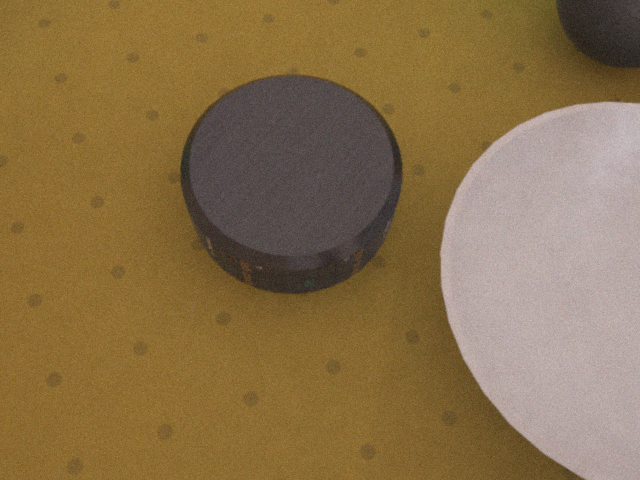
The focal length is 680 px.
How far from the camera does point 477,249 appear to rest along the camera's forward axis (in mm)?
262

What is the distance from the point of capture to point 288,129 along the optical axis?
26.0 centimetres

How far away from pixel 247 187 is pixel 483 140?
115mm

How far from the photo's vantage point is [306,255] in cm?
24.0

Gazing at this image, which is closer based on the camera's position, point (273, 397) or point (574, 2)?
point (273, 397)

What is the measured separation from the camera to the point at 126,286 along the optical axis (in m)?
0.270

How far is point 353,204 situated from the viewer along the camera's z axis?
0.814ft

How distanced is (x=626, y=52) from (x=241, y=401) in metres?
0.213

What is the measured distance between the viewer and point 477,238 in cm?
26.2

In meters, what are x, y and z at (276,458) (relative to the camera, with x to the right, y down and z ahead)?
(-0.016, 0.080, 0.246)

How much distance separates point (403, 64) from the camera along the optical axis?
0.316 meters

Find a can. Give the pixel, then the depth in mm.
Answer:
(291, 182), 251 mm

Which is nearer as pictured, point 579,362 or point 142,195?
point 579,362

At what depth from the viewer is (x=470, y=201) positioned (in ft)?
0.832

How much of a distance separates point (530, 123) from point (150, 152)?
0.158 m

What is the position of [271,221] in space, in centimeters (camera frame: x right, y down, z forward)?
(-1.8, -0.7, 24.5)

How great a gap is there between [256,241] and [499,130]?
0.428ft
